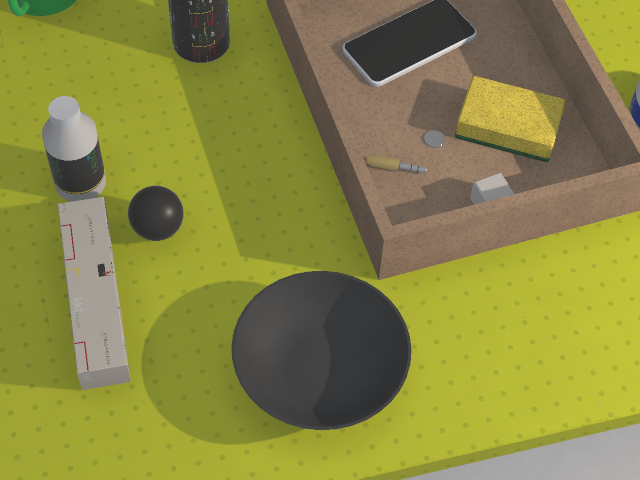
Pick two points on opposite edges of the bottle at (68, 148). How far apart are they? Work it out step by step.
True span ≈ 5.3 cm
Endpoints: (46, 153), (98, 143)
Span in the image = √((98 − 46)² + (153 − 143)²) = 53 px
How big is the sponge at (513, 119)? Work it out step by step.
True span ≈ 10.3 cm
Endpoints: (463, 106), (556, 131)
Span in the image = √((556 − 463)² + (131 − 106)²) = 96 px
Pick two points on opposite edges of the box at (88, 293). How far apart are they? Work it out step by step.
True span ≈ 4.7 cm
Endpoints: (68, 296), (117, 290)
Span in the image = √((117 − 68)² + (296 − 290)²) = 49 px
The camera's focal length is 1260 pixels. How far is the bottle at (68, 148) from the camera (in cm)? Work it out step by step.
Distance from the camera = focal length × true span ÷ span in the image = 1260 × 5.3 ÷ 53 = 126.0 cm
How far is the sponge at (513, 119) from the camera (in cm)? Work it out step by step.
Distance from the camera = focal length × true span ÷ span in the image = 1260 × 10.3 ÷ 96 = 135.2 cm
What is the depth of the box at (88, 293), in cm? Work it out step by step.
Distance from the camera = focal length × true span ÷ span in the image = 1260 × 4.7 ÷ 49 = 120.9 cm
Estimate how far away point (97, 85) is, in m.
1.423
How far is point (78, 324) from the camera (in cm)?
121.3
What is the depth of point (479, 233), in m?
1.278
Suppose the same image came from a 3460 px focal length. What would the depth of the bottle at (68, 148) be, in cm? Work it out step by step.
Distance from the camera = focal length × true span ÷ span in the image = 3460 × 5.3 ÷ 53 = 346.0 cm
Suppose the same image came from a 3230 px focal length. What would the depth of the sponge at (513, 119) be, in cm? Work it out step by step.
Distance from the camera = focal length × true span ÷ span in the image = 3230 × 10.3 ÷ 96 = 346.6 cm
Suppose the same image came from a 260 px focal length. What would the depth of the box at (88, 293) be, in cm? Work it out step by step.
Distance from the camera = focal length × true span ÷ span in the image = 260 × 4.7 ÷ 49 = 24.9 cm
